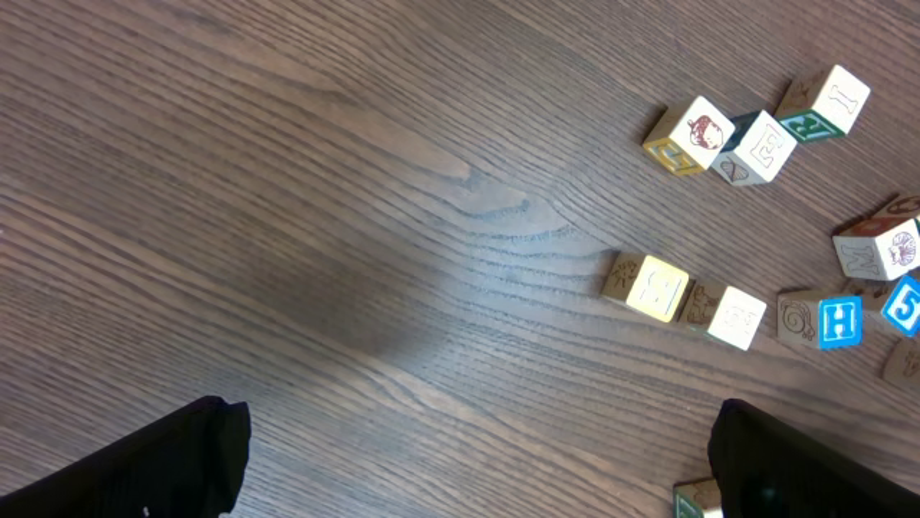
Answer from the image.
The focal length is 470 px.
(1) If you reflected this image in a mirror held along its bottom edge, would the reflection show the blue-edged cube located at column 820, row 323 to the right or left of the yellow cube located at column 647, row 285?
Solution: Right.
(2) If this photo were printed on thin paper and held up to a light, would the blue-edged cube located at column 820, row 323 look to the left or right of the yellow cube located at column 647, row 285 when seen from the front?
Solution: Right.
